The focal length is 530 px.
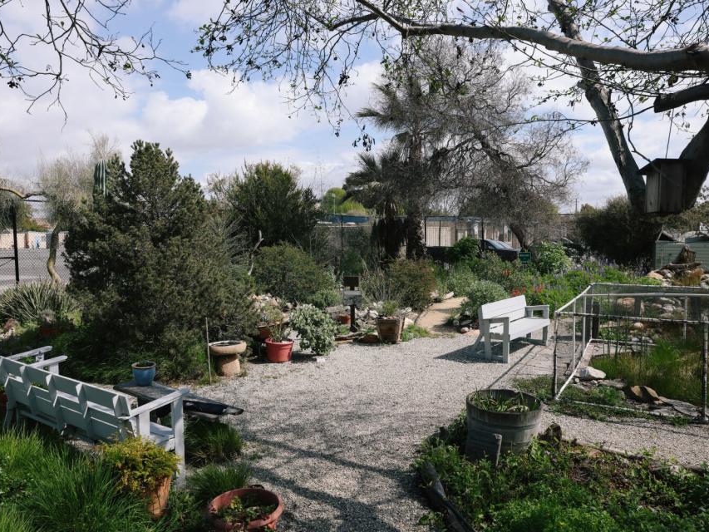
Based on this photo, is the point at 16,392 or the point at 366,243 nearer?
the point at 16,392

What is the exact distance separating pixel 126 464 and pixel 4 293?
28.9ft

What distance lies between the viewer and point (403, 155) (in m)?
18.5

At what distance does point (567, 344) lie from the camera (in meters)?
9.10

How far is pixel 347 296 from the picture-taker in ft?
39.8

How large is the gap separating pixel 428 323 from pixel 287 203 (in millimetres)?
7235

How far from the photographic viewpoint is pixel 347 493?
401 centimetres

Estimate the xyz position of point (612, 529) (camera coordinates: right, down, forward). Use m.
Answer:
(1.45, 1.48, 2.97)

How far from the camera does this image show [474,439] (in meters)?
4.39

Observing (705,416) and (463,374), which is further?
(463,374)

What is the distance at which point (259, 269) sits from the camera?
1191 centimetres

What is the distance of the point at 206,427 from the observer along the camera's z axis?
471 centimetres

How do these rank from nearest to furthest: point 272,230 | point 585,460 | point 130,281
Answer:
point 585,460, point 130,281, point 272,230

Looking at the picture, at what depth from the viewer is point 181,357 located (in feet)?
23.0

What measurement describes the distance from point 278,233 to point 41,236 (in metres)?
24.6

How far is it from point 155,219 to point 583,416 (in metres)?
5.89

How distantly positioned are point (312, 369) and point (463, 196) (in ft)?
36.8

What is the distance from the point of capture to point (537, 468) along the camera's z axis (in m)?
4.03

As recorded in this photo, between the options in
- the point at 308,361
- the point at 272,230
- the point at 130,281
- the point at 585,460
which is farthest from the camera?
the point at 272,230

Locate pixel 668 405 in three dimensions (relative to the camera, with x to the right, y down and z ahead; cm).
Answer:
(347, 154, 584)

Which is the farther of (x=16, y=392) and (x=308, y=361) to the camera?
(x=308, y=361)

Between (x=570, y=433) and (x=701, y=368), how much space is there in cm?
236

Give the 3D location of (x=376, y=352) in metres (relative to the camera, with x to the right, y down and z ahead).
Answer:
(0.37, 1.50, 9.09)
